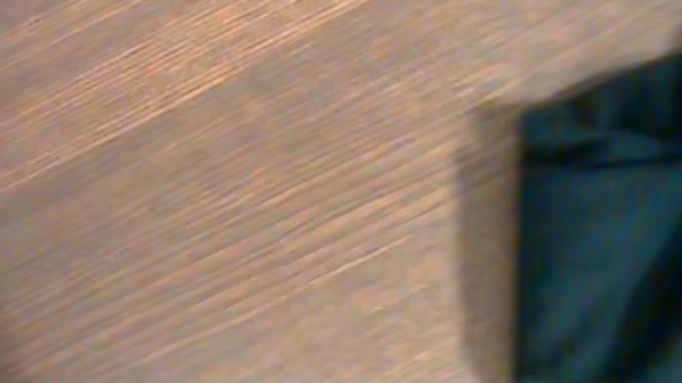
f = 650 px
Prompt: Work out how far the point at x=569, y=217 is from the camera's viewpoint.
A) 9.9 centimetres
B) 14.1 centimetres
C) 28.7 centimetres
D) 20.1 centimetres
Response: C) 28.7 centimetres

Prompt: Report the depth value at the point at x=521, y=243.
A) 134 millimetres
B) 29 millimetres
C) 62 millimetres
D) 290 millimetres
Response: D) 290 millimetres

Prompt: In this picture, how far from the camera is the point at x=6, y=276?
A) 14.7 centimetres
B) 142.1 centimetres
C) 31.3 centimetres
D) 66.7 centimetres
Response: C) 31.3 centimetres

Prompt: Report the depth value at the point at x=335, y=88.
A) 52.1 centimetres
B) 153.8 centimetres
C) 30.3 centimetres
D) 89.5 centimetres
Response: C) 30.3 centimetres

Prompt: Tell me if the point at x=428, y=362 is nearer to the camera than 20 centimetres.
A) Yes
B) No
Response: B) No

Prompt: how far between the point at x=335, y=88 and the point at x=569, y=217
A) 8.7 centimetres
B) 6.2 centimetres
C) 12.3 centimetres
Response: C) 12.3 centimetres

